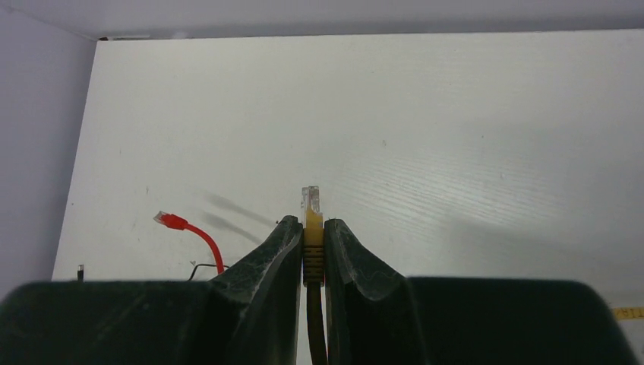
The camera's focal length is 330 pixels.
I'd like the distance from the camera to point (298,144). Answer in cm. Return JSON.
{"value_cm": 32.8}
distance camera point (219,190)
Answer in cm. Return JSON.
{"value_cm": 39.3}
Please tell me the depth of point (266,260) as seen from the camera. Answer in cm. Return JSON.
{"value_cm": 9.1}
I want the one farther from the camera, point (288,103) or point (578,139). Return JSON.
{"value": "point (288,103)"}
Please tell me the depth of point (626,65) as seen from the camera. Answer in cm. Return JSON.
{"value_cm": 19.0}
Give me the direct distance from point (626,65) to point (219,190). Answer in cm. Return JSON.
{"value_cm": 36.9}
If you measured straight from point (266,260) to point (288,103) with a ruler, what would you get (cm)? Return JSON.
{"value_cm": 27.2}
